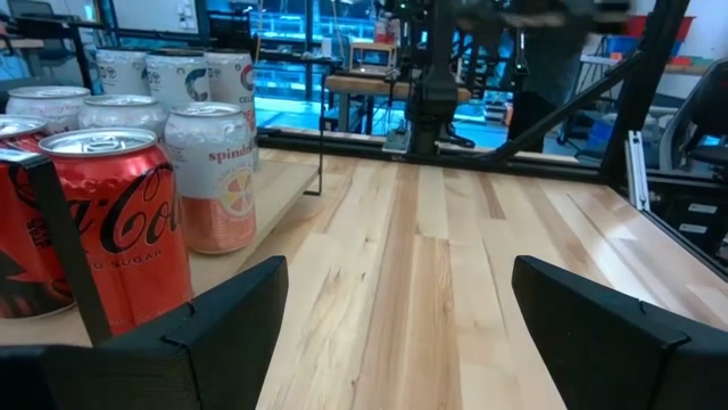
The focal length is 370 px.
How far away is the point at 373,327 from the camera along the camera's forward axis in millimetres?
324

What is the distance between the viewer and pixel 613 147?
72.4cm

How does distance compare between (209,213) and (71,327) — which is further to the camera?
(209,213)

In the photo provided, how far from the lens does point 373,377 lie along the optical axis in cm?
27.5

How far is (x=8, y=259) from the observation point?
0.21 meters

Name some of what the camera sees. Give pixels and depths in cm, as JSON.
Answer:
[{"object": "shelf rod", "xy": [72, 256], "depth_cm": 15.8}, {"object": "red can", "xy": [108, 229], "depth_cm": 19.3}, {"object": "pale can", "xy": [217, 175], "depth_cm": 29.1}]

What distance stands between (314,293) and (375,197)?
255mm

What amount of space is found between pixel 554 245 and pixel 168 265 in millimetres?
456

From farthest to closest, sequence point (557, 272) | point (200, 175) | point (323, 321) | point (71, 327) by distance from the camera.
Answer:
point (323, 321), point (200, 175), point (71, 327), point (557, 272)

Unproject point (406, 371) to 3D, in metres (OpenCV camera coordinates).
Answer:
(0.030, 0.125, 0.282)

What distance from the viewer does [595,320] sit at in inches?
2.90

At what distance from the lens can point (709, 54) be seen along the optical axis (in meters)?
3.44

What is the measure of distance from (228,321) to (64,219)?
129mm

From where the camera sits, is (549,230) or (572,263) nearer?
(572,263)

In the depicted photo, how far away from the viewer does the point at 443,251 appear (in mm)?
449

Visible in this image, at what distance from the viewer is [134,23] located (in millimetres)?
4115

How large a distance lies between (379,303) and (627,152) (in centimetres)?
63.3

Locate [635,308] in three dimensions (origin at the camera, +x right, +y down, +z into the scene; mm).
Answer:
(53, 20, 72)
